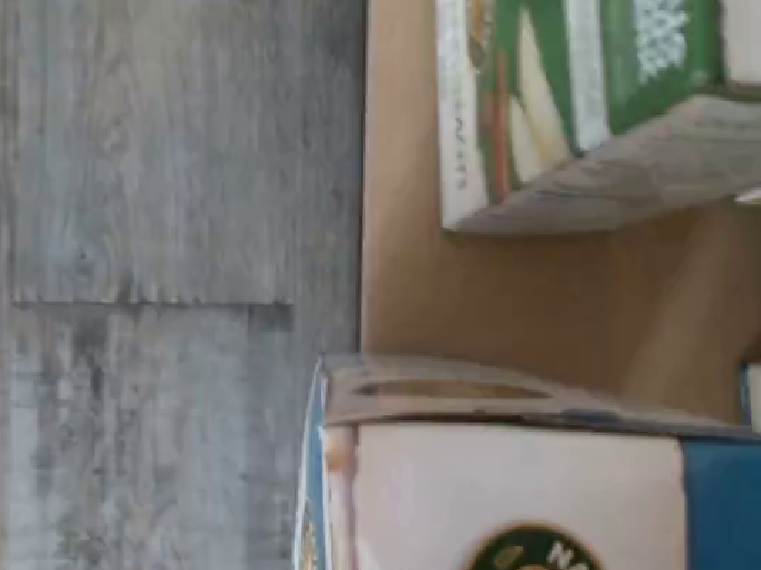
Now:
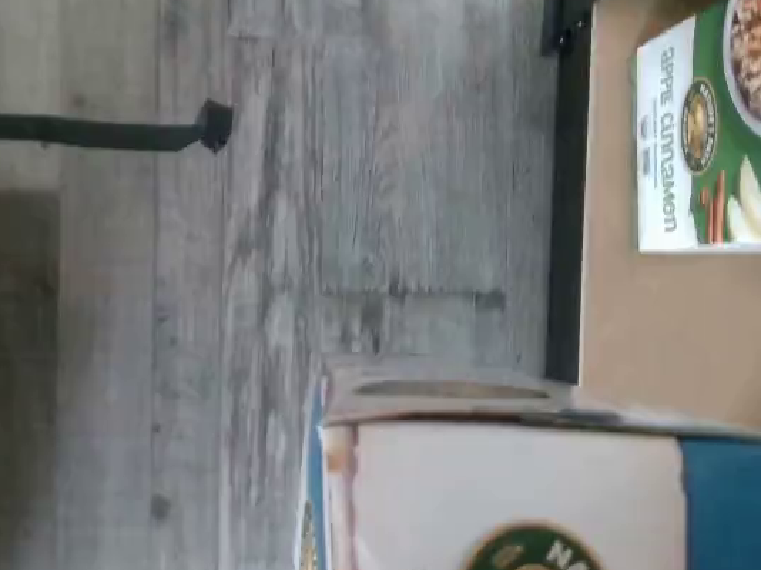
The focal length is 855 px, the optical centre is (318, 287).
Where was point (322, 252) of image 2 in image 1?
[16, 244]
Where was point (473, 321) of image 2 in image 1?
[245, 347]
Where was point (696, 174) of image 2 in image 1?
[479, 72]
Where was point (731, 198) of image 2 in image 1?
[512, 99]
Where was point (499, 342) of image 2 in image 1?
[284, 379]
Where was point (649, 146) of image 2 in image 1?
[444, 48]
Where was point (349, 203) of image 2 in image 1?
[58, 169]
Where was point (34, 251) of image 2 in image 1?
out of view
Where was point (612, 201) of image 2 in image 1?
[406, 150]
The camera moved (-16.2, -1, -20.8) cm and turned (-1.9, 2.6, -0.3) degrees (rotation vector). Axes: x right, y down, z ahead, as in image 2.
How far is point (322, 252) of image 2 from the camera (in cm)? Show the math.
In image 1: (16, 244)
Lens distortion: small
With the camera's turn undone = (16, 244) rotated by (1.9, -2.6, 0.3) degrees = (-29, 213)
Shift in x = -29 − 322 = -351 px
Pixels from centre = -29 − 318 = -347 px
Depth = (focal length × move right − pixels from centre × move ahead) / shift = (855 × (-16.2) − (-347) × (-20.8)) / (-351) = (-13851 − 7217.6) / (-351) = -21068.6 / (-351) = 60.0 cm
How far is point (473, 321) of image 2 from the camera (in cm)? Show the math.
In image 1: (245, 347)
Lens distortion: small
With the camera's turn undone = (245, 347) rotated by (1.9, -2.6, 0.3) degrees = (206, 318)
Shift in x = 206 − 473 = -267 px
Pixels from centre = 206 − 318 = -112 px
Depth = (focal length × move right − pixels from centre × move ahead) / shift = (855 × (-16.2) − (-112) × (-20.8)) / (-267) = (-13851 − 2329.6) / (-267) = -16180.6 / (-267) = 60.6 cm
